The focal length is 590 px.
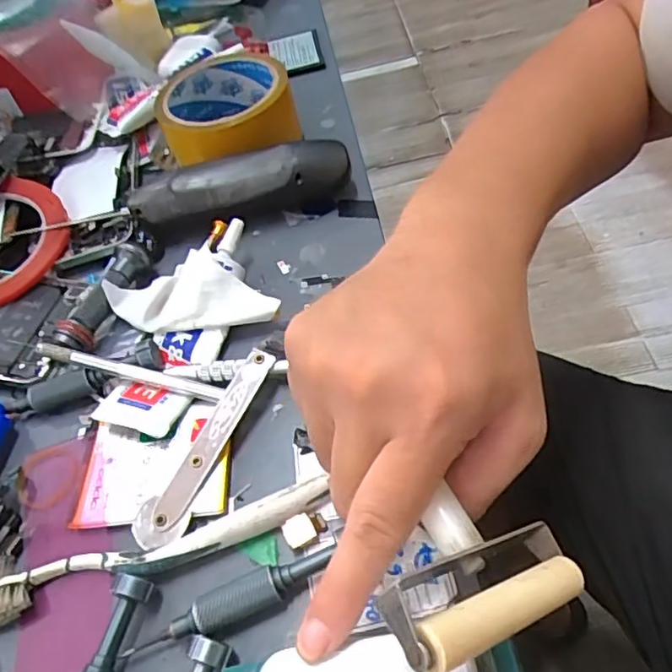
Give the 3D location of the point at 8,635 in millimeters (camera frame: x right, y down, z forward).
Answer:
(-145, 132, 260)

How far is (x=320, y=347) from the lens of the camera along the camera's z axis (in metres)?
0.216

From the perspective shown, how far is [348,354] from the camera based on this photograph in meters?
0.208

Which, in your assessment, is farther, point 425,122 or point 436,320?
point 425,122

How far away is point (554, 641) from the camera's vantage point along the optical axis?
849 mm

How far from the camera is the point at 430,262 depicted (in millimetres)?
233

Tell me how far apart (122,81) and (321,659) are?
1.570 ft

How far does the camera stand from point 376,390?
7.76 inches

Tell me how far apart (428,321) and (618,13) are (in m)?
0.271

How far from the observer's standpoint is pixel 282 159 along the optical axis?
37.4 cm

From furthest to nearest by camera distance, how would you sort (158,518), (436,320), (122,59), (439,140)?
(439,140), (122,59), (158,518), (436,320)

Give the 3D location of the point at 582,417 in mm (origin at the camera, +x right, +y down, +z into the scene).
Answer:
(224, 74, 535)

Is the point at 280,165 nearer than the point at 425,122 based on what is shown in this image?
Yes

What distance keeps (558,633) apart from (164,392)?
31.02 inches

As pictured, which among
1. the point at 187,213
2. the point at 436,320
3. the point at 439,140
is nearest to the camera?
the point at 436,320

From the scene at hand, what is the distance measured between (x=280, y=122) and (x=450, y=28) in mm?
1839

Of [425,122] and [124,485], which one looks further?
[425,122]

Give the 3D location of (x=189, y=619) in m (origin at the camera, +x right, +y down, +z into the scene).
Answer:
(-0.060, 0.116, 0.242)

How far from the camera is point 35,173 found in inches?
17.49

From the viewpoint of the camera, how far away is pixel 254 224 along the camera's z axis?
0.390m

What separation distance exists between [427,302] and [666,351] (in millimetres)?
1036

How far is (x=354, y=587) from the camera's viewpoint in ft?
0.664

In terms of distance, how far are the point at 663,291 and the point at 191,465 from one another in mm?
1141
